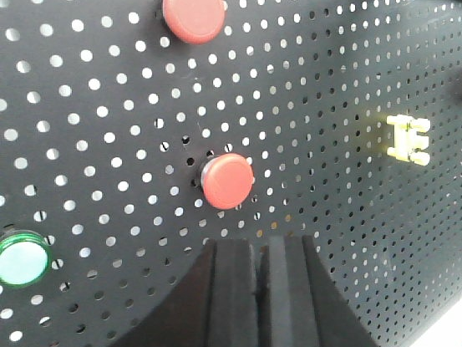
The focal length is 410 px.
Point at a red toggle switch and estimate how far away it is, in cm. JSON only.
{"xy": [194, 7], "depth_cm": 24.1}
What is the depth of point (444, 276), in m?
0.56
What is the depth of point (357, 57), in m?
0.37
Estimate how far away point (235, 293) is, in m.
0.09
